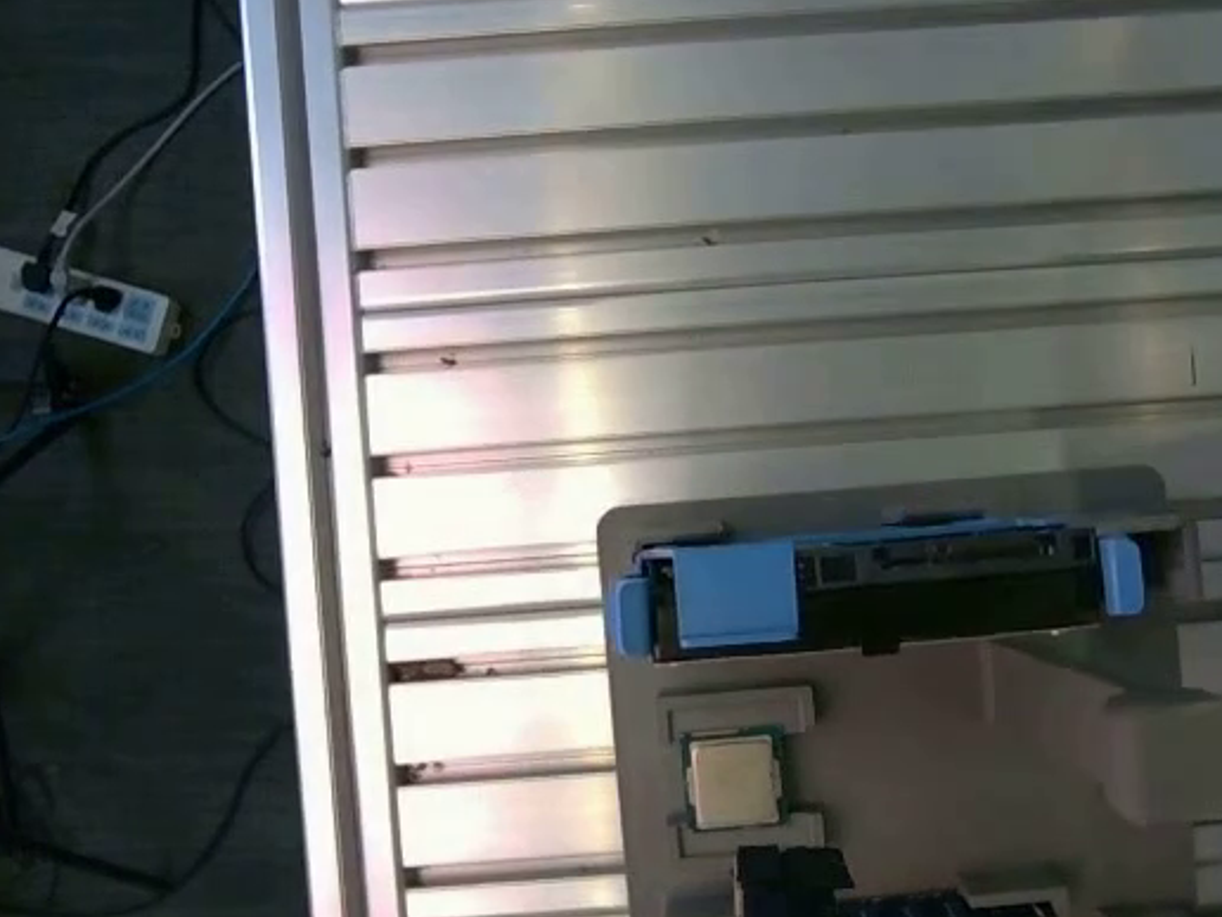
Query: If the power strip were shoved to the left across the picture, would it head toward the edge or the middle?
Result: The edge
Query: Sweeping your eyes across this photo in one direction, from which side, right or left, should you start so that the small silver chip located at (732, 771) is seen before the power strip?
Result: Right
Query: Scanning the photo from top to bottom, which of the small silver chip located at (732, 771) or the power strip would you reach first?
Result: The power strip
